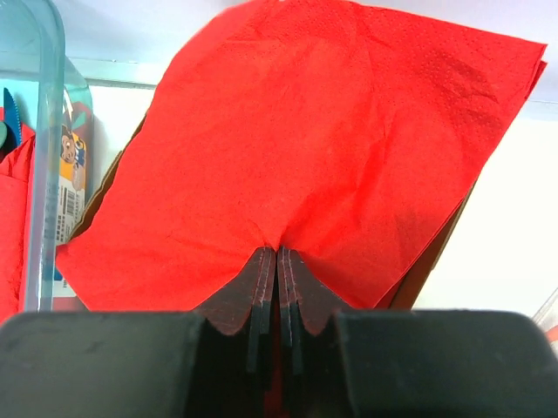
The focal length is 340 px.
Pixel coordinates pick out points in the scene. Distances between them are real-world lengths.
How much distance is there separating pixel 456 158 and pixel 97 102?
30.3cm

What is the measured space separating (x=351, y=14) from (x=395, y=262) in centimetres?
10.3

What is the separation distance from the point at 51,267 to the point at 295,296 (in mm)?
191

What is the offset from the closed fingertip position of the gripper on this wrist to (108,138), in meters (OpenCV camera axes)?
(-0.146, -0.080, 0.152)

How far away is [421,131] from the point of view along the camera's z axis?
140 mm

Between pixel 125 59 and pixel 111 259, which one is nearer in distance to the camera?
pixel 111 259

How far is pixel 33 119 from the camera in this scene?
30.9cm

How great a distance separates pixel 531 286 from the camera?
24.4 centimetres

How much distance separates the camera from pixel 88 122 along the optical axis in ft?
0.97

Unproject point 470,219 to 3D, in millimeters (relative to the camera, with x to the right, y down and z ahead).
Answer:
(147, 9, 259)

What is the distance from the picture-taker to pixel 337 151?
0.14m

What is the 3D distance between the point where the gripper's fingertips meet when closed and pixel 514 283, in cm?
20.3

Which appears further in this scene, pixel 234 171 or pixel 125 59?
pixel 125 59

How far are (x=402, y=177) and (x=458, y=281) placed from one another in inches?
6.00

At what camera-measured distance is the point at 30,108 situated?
31.1 cm

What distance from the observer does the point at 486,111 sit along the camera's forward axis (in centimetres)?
13.3

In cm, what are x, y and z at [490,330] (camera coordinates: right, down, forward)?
(2.0, 1.2, 3.2)

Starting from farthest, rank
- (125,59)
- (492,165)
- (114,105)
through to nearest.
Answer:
(125,59), (114,105), (492,165)

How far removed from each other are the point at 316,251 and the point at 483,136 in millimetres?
81

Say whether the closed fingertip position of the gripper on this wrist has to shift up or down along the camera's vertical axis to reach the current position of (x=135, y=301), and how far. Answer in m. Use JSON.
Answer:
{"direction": "down", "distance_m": 0.019}

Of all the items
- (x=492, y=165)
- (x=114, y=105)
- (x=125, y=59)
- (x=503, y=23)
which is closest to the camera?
(x=503, y=23)

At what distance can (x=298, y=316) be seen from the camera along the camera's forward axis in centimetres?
7.4

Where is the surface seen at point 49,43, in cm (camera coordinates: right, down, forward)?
(-15.6, -11.3, 23.3)

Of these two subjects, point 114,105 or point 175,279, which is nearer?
point 175,279

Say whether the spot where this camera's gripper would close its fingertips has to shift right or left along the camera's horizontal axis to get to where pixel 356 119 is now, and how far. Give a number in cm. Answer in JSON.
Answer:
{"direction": "right", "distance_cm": 3.5}

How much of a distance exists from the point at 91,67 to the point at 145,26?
3.55 inches

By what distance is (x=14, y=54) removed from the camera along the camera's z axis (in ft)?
0.99
